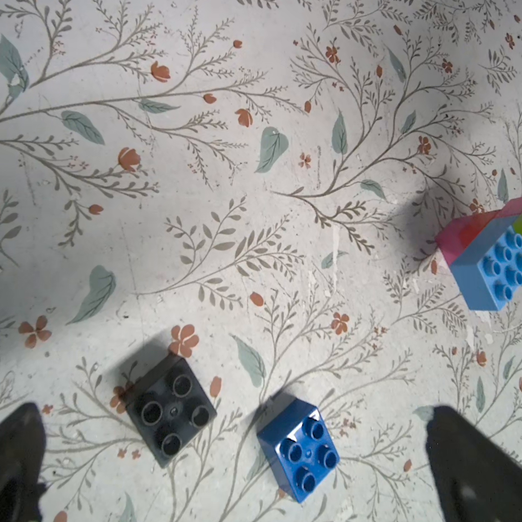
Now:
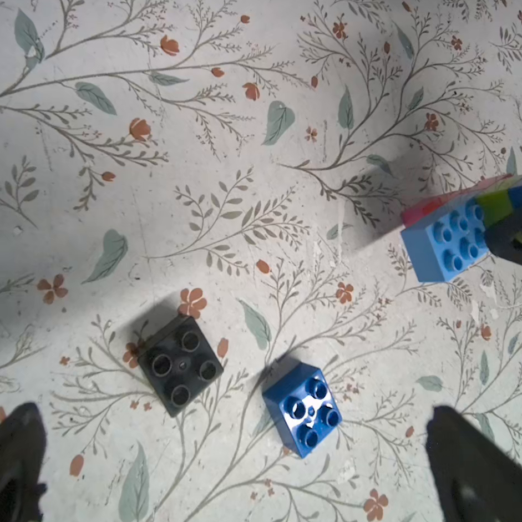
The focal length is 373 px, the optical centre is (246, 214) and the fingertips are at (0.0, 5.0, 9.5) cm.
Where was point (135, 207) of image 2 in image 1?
[123, 241]
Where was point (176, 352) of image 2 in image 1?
[167, 397]
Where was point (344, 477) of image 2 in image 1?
[342, 518]
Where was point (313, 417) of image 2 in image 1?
[310, 459]
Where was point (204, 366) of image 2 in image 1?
[197, 412]
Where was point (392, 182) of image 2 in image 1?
[386, 207]
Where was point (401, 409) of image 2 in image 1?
[398, 442]
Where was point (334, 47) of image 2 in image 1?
[327, 72]
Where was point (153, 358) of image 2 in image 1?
[143, 406]
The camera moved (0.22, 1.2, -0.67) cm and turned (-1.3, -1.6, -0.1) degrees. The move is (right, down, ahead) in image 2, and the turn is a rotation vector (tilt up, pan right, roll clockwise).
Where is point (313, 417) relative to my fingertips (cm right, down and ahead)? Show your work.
Match in image 1: (310, 459)
Lens distortion: small
Without the rotation = (310, 459) rotated by (1.3, 1.6, 0.1) degrees = (319, 448)
Shift in y = 448 - 417 = 31 px
Pixels from centre = 448 - 214 = 234 px
Depth = (focal length * move down - pixels from centre * move ahead) / shift = (373 * 1.2 - 234 * (-0.67)) / 31 = (447.6 - (-156.78)) / 31 = 604.38 / 31 = 19.5 cm
Right of the camera ≈ 3.5 cm
Down from the camera ≈ 10.0 cm
Offset = (right, down, depth) - fingertips = (3.5, 10.0, 19.5) - (0.0, 5.0, 9.5) = (3.5, 5.0, 10.0) cm
Would closing now pinch that exact spot? no
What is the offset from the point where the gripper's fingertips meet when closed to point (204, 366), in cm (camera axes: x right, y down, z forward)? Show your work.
Match in image 1: (197, 412)
Lens distortion: small, but non-square pixels can throw off triangulation
Depth ≈ 17.9 cm
Right of the camera ≈ -2.0 cm
Down from the camera ≈ 6.9 cm
Offset = (right, down, depth) - fingertips = (-2.0, 6.9, 17.9) - (0.0, 5.0, 9.5) = (-2.0, 1.9, 8.4) cm
Would closing now pinch that exact spot? no
